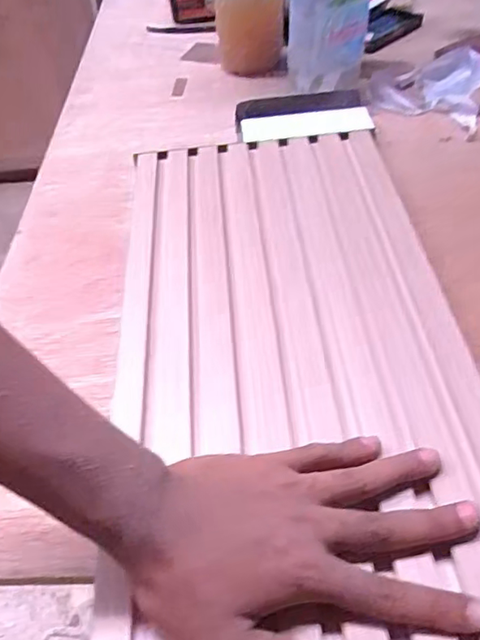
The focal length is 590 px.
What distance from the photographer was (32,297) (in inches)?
20.51

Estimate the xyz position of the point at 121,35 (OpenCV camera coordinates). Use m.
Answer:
(-0.189, -0.447, 0.961)

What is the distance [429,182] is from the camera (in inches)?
24.90

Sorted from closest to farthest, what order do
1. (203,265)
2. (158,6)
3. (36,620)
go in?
(203,265), (158,6), (36,620)

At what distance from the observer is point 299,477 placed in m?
0.32

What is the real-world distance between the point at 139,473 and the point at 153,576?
0.158 feet

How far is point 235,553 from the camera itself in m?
0.27

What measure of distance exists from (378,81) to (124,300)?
1.534ft

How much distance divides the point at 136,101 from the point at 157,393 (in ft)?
1.59

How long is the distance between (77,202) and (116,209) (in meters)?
0.05

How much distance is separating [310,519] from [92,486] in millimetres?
113

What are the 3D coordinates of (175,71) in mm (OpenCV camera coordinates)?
(-90, -341, 842)

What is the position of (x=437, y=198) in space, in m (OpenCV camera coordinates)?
(0.197, -0.120, 0.616)

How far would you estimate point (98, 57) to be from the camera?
0.90 m

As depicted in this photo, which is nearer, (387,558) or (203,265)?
(387,558)

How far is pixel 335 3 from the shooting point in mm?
690

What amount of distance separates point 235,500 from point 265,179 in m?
0.43

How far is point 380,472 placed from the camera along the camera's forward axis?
331 millimetres

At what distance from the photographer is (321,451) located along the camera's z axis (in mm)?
339

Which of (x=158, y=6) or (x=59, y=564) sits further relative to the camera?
(x=158, y=6)

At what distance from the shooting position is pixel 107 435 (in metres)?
0.28

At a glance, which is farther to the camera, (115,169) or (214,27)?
(214,27)

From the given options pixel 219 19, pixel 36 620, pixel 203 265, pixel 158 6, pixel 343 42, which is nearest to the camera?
pixel 203 265
